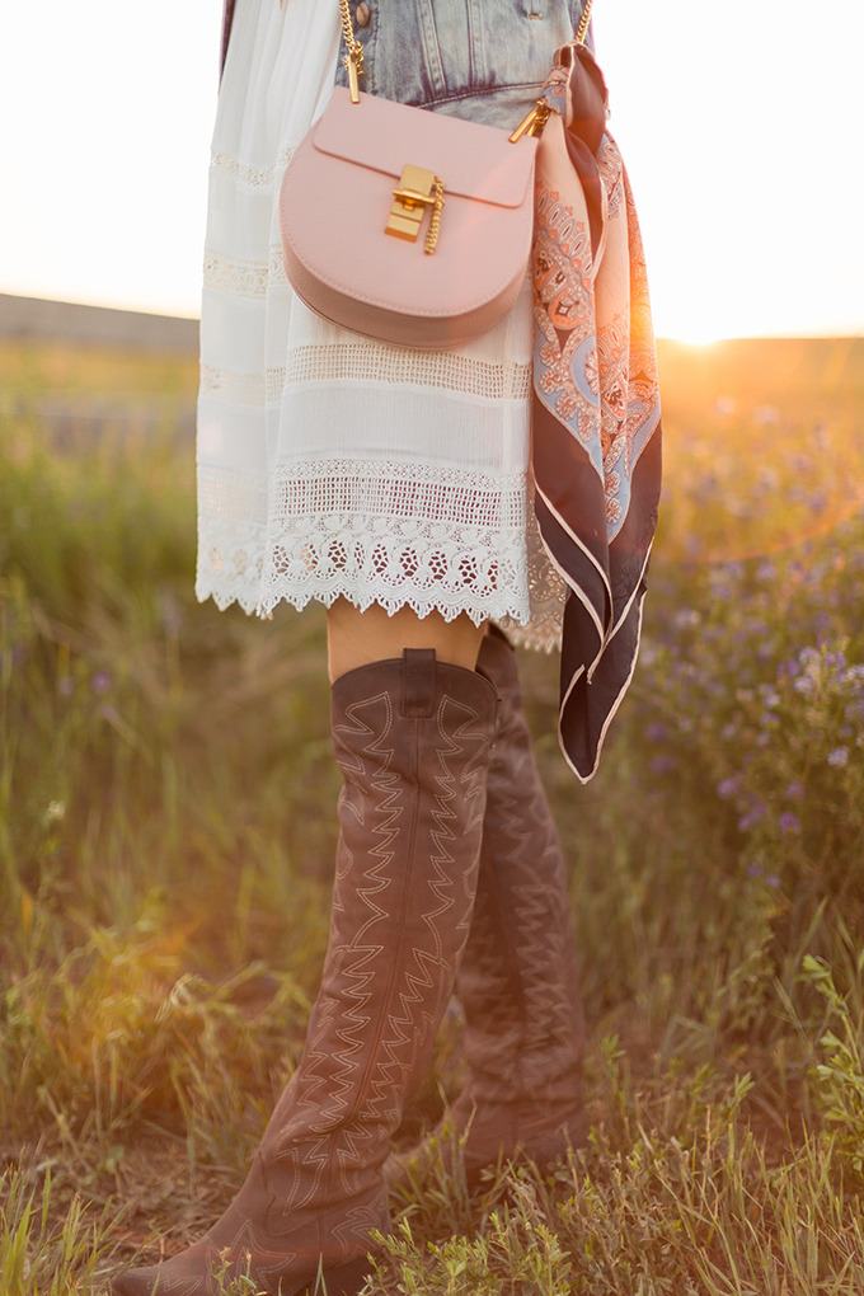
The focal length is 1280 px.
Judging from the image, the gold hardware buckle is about 6.0cm long.
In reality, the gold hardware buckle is 3.8cm wide.
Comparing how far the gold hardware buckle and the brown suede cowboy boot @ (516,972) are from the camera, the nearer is the gold hardware buckle.
